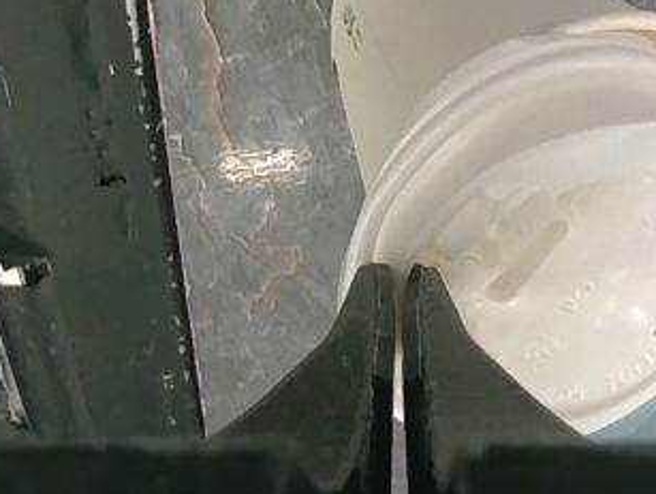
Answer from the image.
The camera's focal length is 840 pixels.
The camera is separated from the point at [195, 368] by 33.6 cm.
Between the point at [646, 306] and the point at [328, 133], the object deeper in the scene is the point at [328, 133].
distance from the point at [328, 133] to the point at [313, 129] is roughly 0.5 cm
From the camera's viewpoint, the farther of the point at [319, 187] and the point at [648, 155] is the point at [319, 187].
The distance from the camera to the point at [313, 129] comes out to 27.4 cm.
